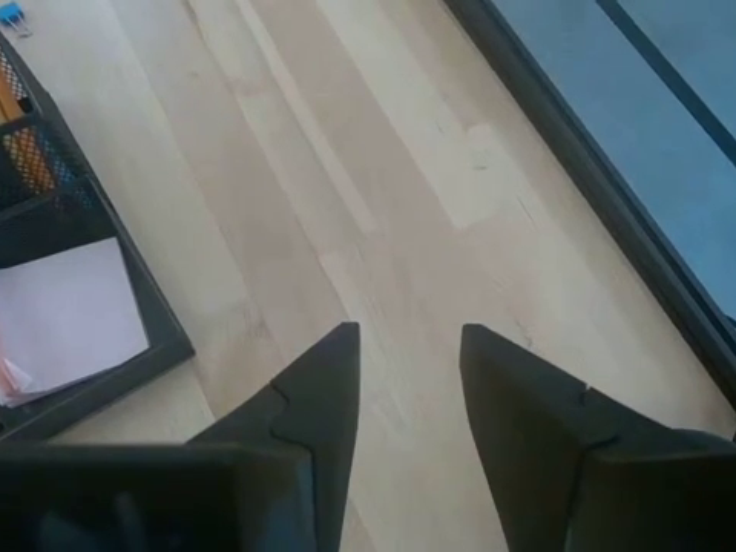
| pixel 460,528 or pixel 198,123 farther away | Pixel 198,123 |
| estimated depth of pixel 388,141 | 13.4 inches |
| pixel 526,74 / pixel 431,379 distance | 8.9 inches |
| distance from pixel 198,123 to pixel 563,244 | 9.9 inches |
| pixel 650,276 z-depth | 12.6 inches |
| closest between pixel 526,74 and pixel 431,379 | Pixel 431,379 |
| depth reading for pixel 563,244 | 12.9 inches |
